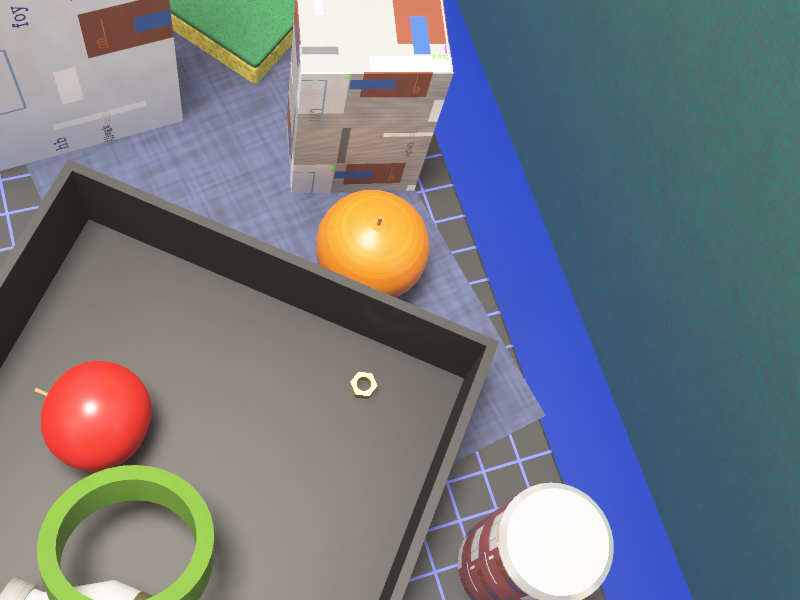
Of the can at column 538, row 547 and the nut at column 363, row 377, which lies nearer to the camera?
(a) the nut
(b) the can
Answer: (b) the can
Which is at a greater distance from the camera, the spot at column 553, row 507 or the spot at column 690, row 246?
(a) the spot at column 553, row 507
(b) the spot at column 690, row 246
Answer: (b) the spot at column 690, row 246
depth from camera for the box at column 364, row 92
(a) 62.0 cm
(b) 43.9 cm
(c) 22.0 cm
(d) 31.1 cm
Answer: (a) 62.0 cm
i need the depth for the spot at column 232, row 277
(a) 126.6 cm
(b) 69.9 cm
Answer: (b) 69.9 cm
